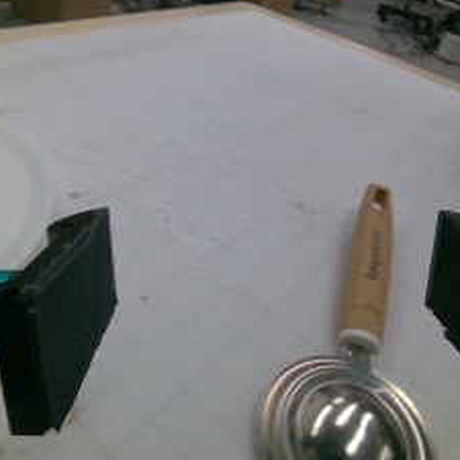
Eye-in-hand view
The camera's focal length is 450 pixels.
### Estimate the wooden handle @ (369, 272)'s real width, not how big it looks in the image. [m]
0.022m

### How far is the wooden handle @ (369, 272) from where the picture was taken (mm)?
230mm

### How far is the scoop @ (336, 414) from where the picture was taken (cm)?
18.9cm

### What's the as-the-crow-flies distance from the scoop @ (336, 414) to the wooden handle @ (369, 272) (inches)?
2.9in

